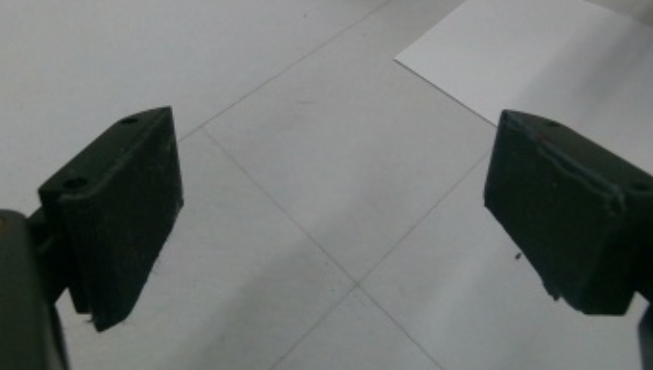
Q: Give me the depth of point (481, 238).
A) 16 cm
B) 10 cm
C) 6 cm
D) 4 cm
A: A)
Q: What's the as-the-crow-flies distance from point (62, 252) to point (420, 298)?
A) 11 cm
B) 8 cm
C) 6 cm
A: A)
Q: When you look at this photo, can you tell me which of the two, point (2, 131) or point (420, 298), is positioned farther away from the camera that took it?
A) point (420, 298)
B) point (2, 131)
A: B)
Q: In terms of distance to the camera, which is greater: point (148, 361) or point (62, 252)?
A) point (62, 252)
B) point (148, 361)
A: B)
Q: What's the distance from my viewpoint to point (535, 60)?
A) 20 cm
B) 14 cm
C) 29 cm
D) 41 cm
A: A)
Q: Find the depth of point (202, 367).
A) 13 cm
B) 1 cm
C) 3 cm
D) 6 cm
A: A)
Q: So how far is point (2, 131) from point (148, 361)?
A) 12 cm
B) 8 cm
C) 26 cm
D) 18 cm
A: A)
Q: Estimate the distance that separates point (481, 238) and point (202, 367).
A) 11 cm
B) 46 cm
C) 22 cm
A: A)
